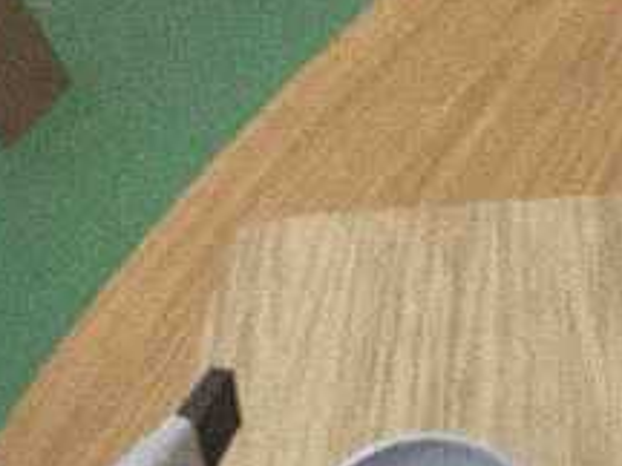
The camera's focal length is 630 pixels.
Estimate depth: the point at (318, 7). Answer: Somewhere near 2162 mm.
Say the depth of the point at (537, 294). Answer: That's 281 mm.
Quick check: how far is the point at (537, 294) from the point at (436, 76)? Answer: Roughly 189 mm in a straight line.
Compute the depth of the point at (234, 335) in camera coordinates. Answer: 329 mm.
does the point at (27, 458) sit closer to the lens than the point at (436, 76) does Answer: Yes.
